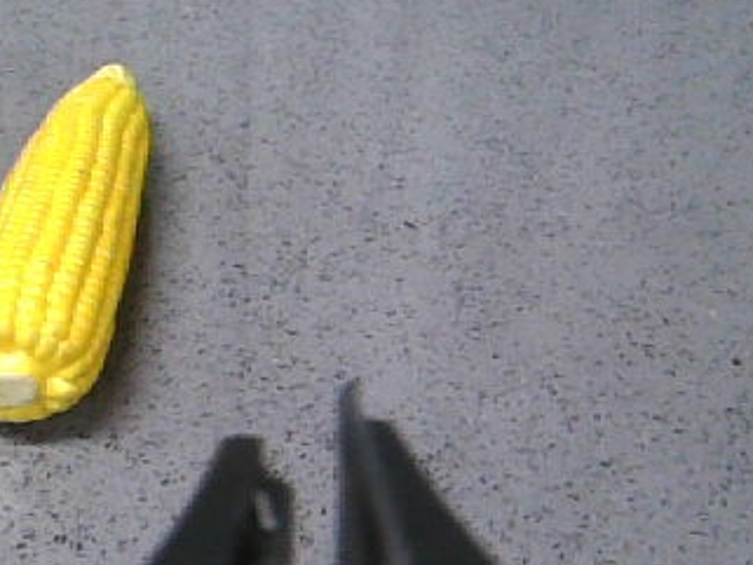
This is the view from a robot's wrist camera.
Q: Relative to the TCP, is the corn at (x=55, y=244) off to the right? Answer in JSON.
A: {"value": false}
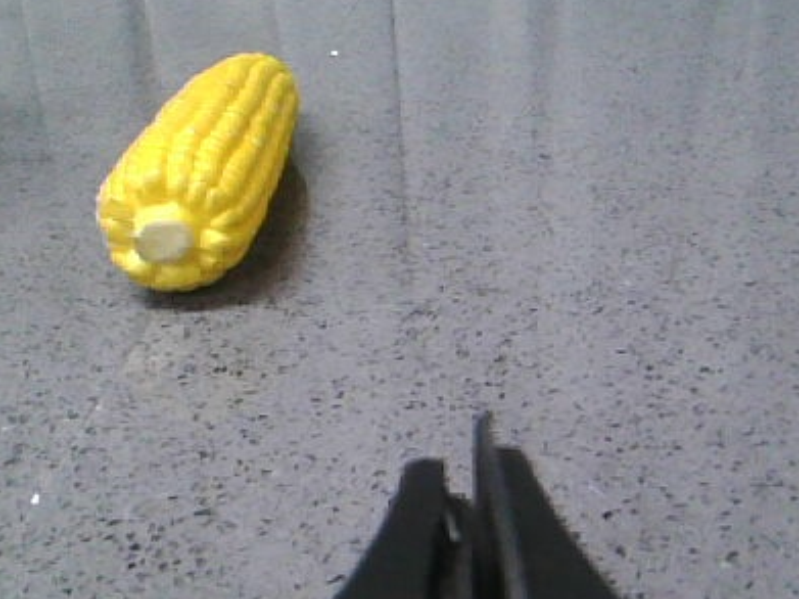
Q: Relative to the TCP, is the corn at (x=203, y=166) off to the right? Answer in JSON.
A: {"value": false}
